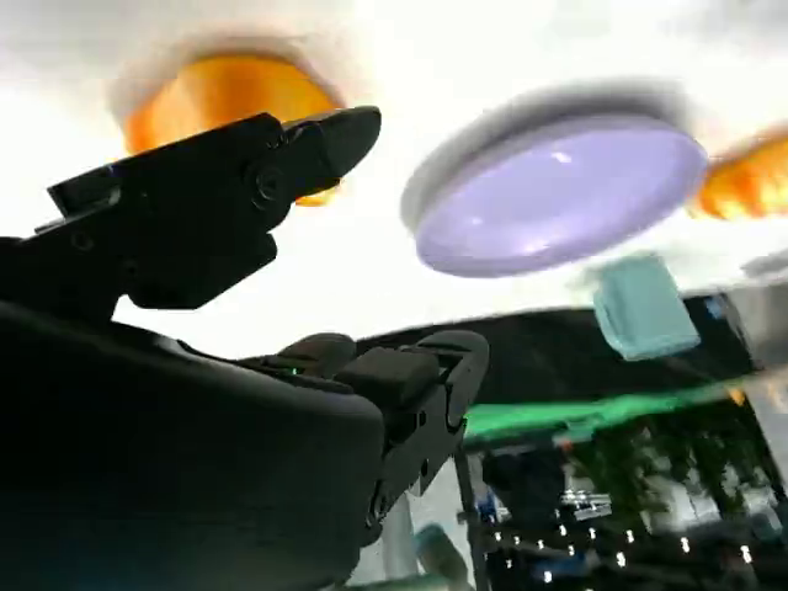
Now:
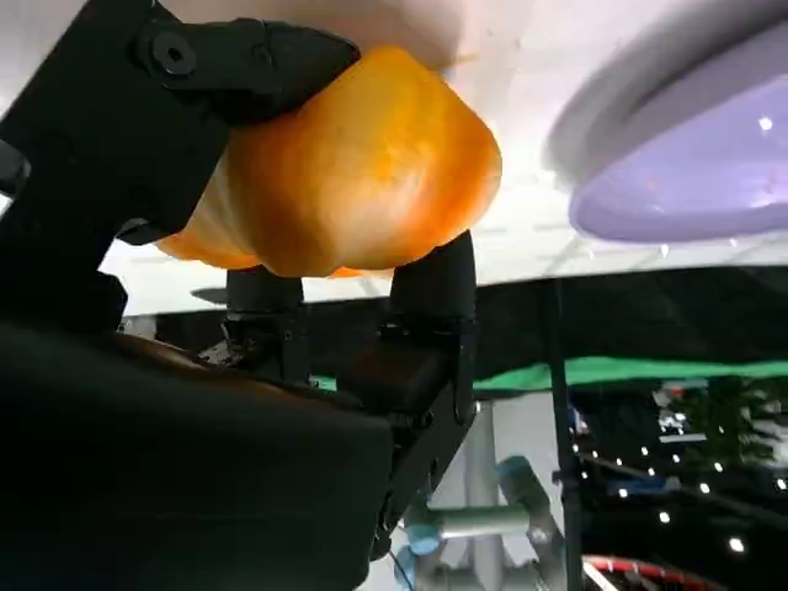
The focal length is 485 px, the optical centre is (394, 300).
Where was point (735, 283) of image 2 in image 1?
[583, 335]
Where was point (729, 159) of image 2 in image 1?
[509, 217]
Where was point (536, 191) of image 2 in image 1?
[400, 243]
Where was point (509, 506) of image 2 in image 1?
[427, 575]
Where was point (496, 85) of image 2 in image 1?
[361, 172]
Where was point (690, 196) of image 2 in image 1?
[495, 242]
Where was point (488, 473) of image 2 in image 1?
[405, 551]
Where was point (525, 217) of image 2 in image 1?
[398, 265]
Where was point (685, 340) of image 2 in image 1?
[552, 384]
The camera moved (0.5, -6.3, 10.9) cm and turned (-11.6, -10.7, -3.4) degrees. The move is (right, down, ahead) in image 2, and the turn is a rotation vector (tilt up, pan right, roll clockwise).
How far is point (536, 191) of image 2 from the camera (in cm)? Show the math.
Match in image 1: (400, 243)
Lens distortion: small
Without the rotation = (400, 243) rotated by (11.6, 10.7, 3.4) degrees = (501, 140)
Disparity in y = 140 - 191 = -51 px
Pixels from centre = 140 - 300 = -160 px
Depth = (focal length × move down - pixels from centre × move ahead) / disparity = (485 × (-6.3) - (-160) × 10.9) / (-51) = (-3055.5 - (-1744)) / (-51) = -1311.5 / (-51) = 25.7 cm
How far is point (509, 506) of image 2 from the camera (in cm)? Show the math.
Match in image 1: (427, 575)
Lens distortion: small
Without the rotation = (427, 575) rotated by (11.6, 10.7, 3.4) degrees = (501, 466)
Disparity in y = 466 - 506 = -40 px
Pixels from centre = 466 - 300 = 166 px
Depth = (focal length × move down - pixels from centre × move ahead) / disparity = (485 × (-6.3) - 166 × 10.9) / (-40) = (-3055.5 - 1809.4) / (-40) = -4864.9 / (-40) = 121.6 cm
